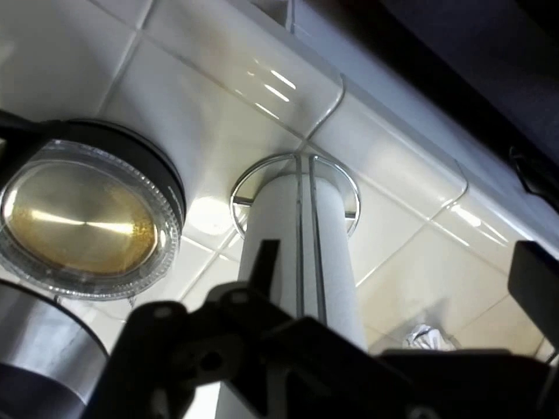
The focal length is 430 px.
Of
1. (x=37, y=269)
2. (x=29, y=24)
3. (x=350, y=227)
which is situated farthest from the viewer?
(x=350, y=227)

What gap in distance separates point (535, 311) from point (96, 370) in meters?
0.224

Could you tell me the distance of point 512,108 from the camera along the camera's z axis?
659mm

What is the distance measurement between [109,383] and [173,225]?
0.274 meters

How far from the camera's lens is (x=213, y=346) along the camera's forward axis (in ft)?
0.373

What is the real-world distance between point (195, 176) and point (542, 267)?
1.049ft

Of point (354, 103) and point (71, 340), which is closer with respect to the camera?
point (71, 340)

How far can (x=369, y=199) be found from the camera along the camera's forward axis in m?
0.410

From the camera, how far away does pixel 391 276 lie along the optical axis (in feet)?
1.528

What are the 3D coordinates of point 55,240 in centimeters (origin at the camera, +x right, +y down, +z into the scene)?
(-18.6, 2.6, 37.2)

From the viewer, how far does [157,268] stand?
381 mm

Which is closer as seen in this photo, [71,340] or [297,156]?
[71,340]

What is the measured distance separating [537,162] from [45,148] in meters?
0.727

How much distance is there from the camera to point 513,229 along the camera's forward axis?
1.383 ft

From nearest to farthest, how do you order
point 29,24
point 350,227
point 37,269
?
point 29,24 → point 37,269 → point 350,227

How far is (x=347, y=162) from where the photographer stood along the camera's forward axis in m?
0.388

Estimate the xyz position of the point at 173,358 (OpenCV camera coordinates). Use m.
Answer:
(-0.023, 0.033, 0.097)

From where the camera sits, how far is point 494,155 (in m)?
0.683

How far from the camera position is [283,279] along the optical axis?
0.259 metres

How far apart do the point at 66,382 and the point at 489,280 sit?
1.363 ft

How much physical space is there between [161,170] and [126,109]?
0.195 ft

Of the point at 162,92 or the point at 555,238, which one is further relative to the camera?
the point at 555,238

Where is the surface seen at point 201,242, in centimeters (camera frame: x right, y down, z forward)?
(-7.9, 3.4, 44.6)
